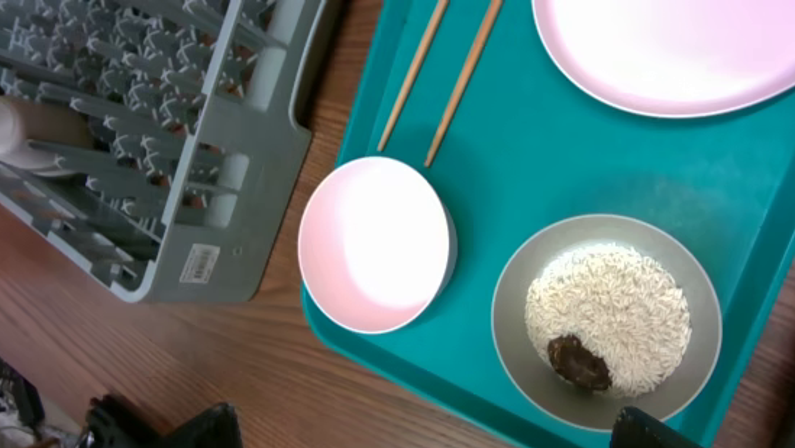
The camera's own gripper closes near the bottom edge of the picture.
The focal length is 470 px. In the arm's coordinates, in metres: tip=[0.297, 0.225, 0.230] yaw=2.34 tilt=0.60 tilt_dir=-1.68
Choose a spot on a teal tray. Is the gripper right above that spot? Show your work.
Teal tray: pixel (548, 158)
Going straight down, the gripper lands at: (563, 320)
Gap right in the picture ≈ -0.012 m
Gap up in the picture ≈ 0.107 m
Picture right, in the arm's axes = (cos(yaw), sin(yaw)) = (cos(2.34), sin(2.34)) = (-0.696, 0.718)
Picture up, in the arm's axes = (-sin(yaw), cos(yaw)) = (-0.718, -0.696)
Move = gap right * picture right + gap up * picture up = -0.012 * (-0.696, 0.718) + 0.107 * (-0.718, -0.696) = (-0.068, -0.083) m
New position = tip + move = (0.297, 0.225) + (-0.068, -0.083) = (0.229, 0.142) m
Distance to move = sqrt((-0.068)^2 + (-0.083)^2) = 0.107 m
Lined up (within 0.02 m)? 0.107 >= 0.02, so no
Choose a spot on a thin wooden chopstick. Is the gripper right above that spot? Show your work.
Thin wooden chopstick: pixel (487, 26)
Going straight down, the gripper lands at: (563, 320)
Gap right in the picture ≈ -0.053 m
Gap up in the picture ≈ 0.204 m
Picture right, in the arm's axes = (cos(yaw), sin(yaw)) = (cos(2.34), sin(2.34)) = (-0.696, 0.718)
Picture up, in the arm's axes = (-sin(yaw), cos(yaw)) = (-0.718, -0.696)
Move = gap right * picture right + gap up * picture up = -0.053 * (-0.696, 0.718) + 0.204 * (-0.718, -0.696) = (-0.110, -0.180) m
New position = tip + move = (0.297, 0.225) + (-0.110, -0.180) = (0.187, 0.045) m
Distance to move = sqrt((-0.110)^2 + (-0.180)^2) = 0.211 m
Lined up (within 0.02 m)? 0.211 >= 0.02, so no
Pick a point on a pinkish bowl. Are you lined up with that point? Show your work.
Pinkish bowl: pixel (377, 234)
Going straight down, the gripper lands at: (563, 320)
Gap right in the picture ≈ -0.139 m
Gap up in the picture ≈ 0.059 m
Picture right, in the arm's axes = (cos(yaw), sin(yaw)) = (cos(2.34), sin(2.34)) = (-0.696, 0.718)
Picture up, in the arm's axes = (-sin(yaw), cos(yaw)) = (-0.718, -0.696)
Move = gap right * picture right + gap up * picture up = -0.139 * (-0.696, 0.718) + 0.059 * (-0.718, -0.696) = (0.054, -0.141) m
New position = tip + move = (0.297, 0.225) + (0.054, -0.141) = (0.351, 0.084) m
Distance to move = sqrt(0.054^2 + (-0.141)^2) = 0.151 m
Lined up (within 0.02 m)? 0.151 >= 0.02, so no
